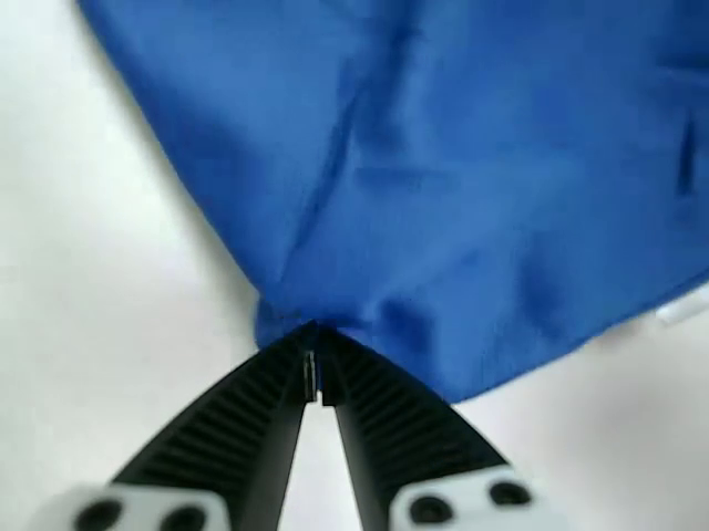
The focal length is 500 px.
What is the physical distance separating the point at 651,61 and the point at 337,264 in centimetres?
10.9

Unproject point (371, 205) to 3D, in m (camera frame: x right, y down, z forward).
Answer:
(0.005, -0.018, 0.145)

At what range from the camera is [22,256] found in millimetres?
159

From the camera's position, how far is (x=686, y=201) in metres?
0.15

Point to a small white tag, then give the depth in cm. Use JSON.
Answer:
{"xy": [681, 311], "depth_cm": 15.7}

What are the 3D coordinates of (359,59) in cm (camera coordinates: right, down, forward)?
(0.2, -5.9, 14.4)

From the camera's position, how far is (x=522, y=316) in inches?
5.96

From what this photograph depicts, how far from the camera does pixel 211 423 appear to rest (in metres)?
0.09

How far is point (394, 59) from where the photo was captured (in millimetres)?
143

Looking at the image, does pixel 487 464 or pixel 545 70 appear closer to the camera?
pixel 487 464

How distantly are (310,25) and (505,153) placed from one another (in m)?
0.07

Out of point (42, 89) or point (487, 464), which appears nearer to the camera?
point (487, 464)

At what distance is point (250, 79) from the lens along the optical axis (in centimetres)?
14.1

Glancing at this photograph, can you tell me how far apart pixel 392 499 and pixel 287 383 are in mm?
37

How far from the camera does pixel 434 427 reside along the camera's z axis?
0.310ft

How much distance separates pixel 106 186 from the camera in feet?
0.51

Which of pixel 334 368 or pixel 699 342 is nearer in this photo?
pixel 334 368

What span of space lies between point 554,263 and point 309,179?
77 mm
